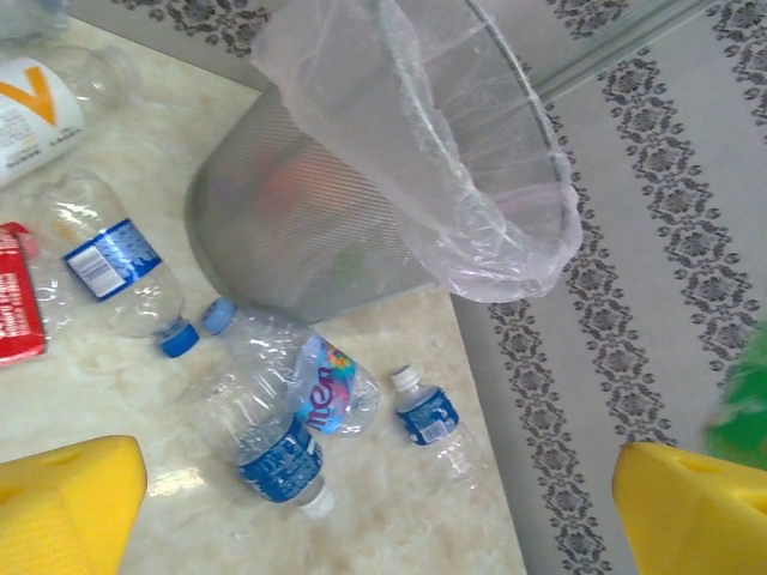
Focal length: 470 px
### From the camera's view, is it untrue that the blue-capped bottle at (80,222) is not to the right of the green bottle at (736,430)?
no

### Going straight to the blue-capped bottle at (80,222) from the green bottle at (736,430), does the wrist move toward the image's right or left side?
left

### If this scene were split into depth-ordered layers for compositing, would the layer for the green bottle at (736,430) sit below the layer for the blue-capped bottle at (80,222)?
no

